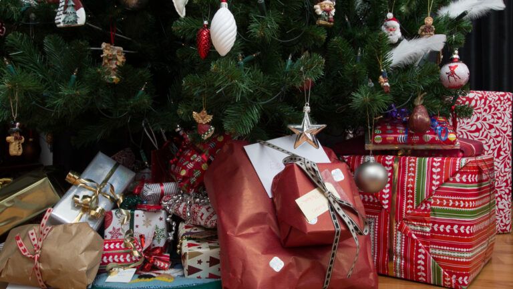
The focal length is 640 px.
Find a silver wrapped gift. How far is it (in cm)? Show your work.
Location: (92, 193)
Endpoints: (52, 224), (122, 166)
Span in the image = √((122 - 52)² + (224 - 166)²) = 91 px
True span ≈ 20.2 cm
Distance = focal length × true span / span in the image = 640 × 20.2 / 91 = 142.1 cm
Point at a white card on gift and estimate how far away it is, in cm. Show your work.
Location: (275, 158)
Endpoints: (252, 164), (322, 148)
Span in the image = √((322 - 252)² + (164 - 148)²) = 72 px
True span ≈ 15.0 cm
Distance = focal length × true span / span in the image = 640 × 15.0 / 72 = 133.3 cm
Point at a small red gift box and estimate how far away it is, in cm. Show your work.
Location: (305, 186)
Endpoints: (280, 227), (352, 175)
Span in the image = √((352 - 280)² + (227 - 175)²) = 89 px
True span ≈ 16.7 cm
Distance = focal length × true span / span in the image = 640 × 16.7 / 89 = 120.1 cm
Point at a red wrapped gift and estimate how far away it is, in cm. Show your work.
Location: (459, 152)
Endpoints: (332, 148), (483, 150)
Span in the image = √((483 - 332)² + (150 - 148)²) = 151 px
True span ≈ 34.4 cm
Distance = focal length × true span / span in the image = 640 × 34.4 / 151 = 145.8 cm
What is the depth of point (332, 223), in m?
1.176
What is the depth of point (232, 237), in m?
1.215
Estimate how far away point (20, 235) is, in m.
1.260
